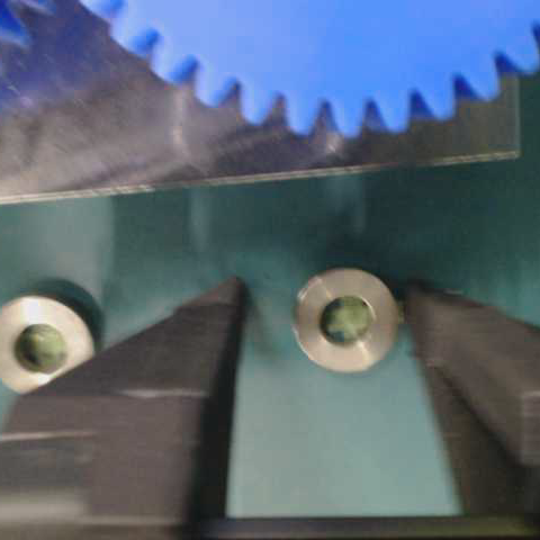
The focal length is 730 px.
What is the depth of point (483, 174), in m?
0.163
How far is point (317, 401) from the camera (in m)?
0.175
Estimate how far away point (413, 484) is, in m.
0.180
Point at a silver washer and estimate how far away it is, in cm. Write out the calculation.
Location: (348, 321)
Edges: (296, 320), (399, 320)
Size in the image = 399 - 296 = 103 px
Actual size: about 2.4 cm
Depth = focal length * actual size / size in the image = 730 * 2.4 / 103 = 17.0 cm
